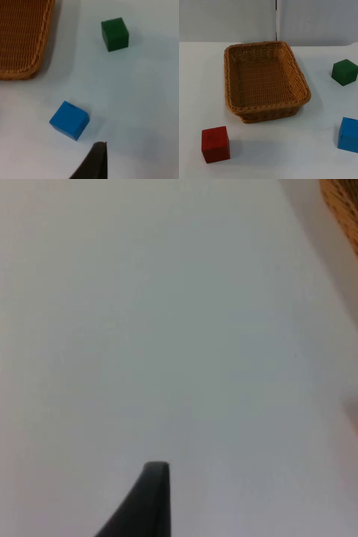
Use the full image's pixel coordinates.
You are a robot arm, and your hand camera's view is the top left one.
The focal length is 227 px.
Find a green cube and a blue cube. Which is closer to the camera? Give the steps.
Green cube: at (115, 33), depth ≈ 48.0 cm
Blue cube: at (69, 120), depth ≈ 40.2 cm
Depths: 40.2 < 48.0
Closer to the camera: blue cube
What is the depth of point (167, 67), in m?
0.503
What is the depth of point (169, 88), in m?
0.481
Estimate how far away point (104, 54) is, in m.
0.517
